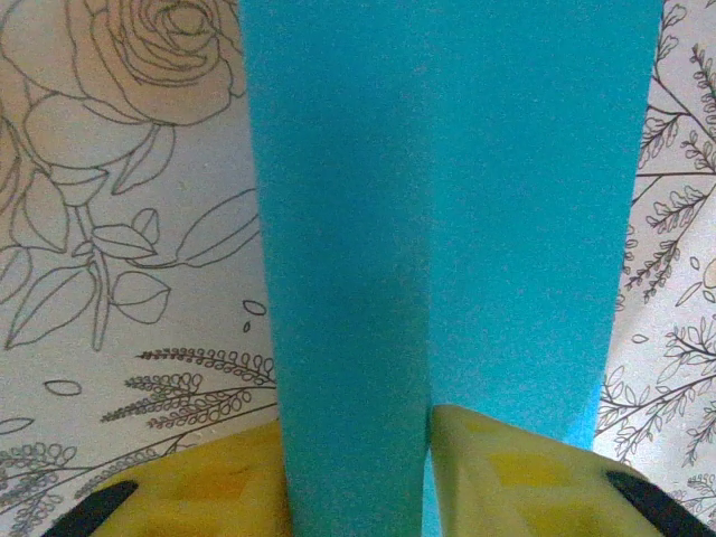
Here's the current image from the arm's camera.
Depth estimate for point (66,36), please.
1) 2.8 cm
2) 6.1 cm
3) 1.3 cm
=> 2) 6.1 cm
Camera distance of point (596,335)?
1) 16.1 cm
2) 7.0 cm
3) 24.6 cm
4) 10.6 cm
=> 4) 10.6 cm
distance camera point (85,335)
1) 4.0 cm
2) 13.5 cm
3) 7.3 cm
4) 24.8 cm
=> 3) 7.3 cm
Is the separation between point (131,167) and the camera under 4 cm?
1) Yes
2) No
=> 2) No
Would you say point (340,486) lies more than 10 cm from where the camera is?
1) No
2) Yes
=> 1) No
